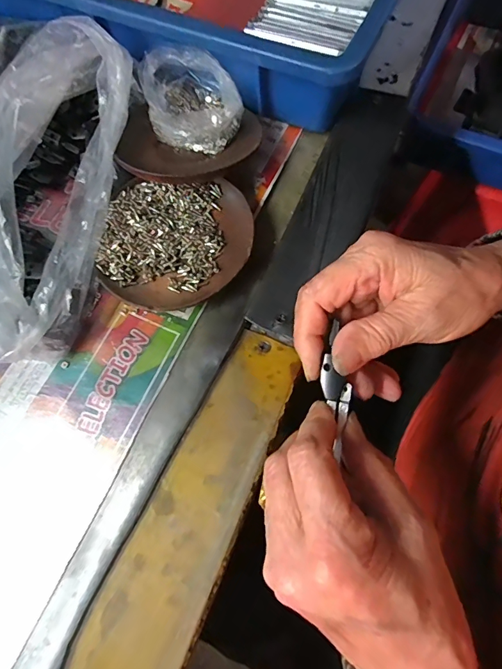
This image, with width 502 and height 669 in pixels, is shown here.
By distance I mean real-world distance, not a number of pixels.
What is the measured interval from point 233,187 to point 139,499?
0.707 feet

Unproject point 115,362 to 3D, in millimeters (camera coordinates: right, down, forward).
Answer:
(-91, 17, 279)

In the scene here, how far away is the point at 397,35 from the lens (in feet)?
1.173

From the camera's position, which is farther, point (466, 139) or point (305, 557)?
point (466, 139)

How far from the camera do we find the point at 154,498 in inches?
10.03

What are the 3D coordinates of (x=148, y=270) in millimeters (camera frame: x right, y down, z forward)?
(-73, -47, 286)

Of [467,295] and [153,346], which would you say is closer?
[467,295]

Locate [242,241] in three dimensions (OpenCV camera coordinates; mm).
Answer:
(-6, -67, 283)

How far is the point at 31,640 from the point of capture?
0.776 ft

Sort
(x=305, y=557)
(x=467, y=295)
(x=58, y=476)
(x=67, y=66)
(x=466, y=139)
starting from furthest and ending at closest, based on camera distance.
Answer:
(x=466, y=139) → (x=67, y=66) → (x=58, y=476) → (x=467, y=295) → (x=305, y=557)

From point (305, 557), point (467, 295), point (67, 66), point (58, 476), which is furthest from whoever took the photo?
point (67, 66)

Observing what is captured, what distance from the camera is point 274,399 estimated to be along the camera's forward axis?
0.269m

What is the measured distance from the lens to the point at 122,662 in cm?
23.4

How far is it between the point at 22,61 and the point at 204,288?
211mm

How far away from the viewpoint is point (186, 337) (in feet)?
0.914

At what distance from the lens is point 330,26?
0.324 meters

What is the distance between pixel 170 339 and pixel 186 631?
15.9cm

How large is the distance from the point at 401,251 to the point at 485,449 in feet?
0.494

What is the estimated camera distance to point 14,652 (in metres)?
0.235

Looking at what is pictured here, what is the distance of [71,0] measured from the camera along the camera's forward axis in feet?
0.950

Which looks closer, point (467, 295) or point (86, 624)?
point (467, 295)

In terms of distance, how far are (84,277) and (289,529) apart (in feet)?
0.640

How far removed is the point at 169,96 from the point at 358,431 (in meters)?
0.304
